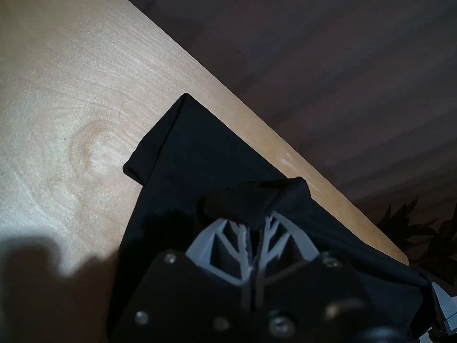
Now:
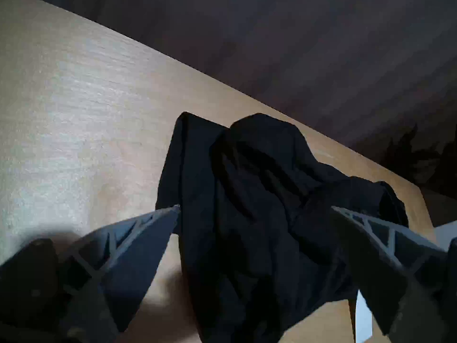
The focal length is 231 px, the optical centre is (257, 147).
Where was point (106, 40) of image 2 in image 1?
[141, 22]
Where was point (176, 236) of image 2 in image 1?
[140, 187]
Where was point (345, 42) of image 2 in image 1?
[358, 100]
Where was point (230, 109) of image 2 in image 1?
[229, 110]
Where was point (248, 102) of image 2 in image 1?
[245, 112]
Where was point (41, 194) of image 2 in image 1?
[43, 104]
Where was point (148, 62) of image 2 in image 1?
[170, 50]
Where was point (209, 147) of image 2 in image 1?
[197, 128]
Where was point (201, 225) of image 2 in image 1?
[166, 185]
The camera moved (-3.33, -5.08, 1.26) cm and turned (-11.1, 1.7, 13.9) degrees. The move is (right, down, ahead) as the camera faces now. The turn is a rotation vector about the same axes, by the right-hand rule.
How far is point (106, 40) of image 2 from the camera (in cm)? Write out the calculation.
Match in image 1: (141, 22)
Lens distortion: too large to triangulate
Depth by eye: about 21.4 cm
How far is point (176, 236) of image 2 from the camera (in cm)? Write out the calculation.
Match in image 1: (140, 187)
Lens distortion: small
Corrected for the turn = (140, 187) rotated by (11.1, -1.7, -13.9) degrees = (142, 170)
Parallax in y = 170 - 236 = -66 px
Pixels from centre = 170 - 147 = 23 px
Depth = (focal length * move down - pixels from centre * move ahead) / parallax = (231 * (-5.08) - 23 * 1.26) / (-66) = (-1173.48 - 28.98) / (-66) = -1202.46 / (-66) = 18.2 cm
